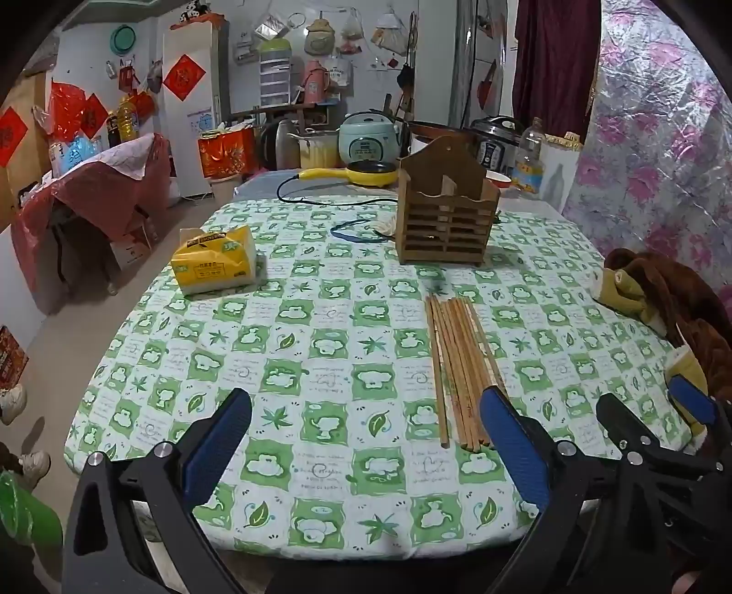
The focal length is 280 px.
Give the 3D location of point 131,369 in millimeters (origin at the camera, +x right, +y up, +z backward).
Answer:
(-296, -73, -255)

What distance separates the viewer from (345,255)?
17.35 inches

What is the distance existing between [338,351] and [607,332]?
0.418 m

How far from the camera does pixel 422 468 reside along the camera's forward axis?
0.691 feet

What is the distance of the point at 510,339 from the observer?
322 mm

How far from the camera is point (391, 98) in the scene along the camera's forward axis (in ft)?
6.227

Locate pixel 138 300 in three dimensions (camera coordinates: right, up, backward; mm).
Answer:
(-1216, 58, -1127)

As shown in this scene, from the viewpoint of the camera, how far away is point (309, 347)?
307mm

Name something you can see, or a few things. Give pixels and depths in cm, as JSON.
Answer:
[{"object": "yellow tissue pack", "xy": [215, 261], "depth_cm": 34.0}, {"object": "brown slatted wooden utensil holder", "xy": [446, 215], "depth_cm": 38.3}, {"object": "green-and-white checked tablecloth", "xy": [320, 347], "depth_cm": 30.7}]

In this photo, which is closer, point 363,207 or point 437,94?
point 363,207

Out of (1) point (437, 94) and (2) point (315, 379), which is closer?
(2) point (315, 379)

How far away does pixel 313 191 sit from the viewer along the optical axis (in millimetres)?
673

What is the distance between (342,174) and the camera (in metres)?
0.714

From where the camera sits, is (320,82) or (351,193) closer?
(351,193)

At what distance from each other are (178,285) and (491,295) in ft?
1.591

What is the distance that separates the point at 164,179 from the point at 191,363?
1.895 metres

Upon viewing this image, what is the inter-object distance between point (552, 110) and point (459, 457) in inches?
46.28

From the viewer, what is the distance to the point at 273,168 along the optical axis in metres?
0.974
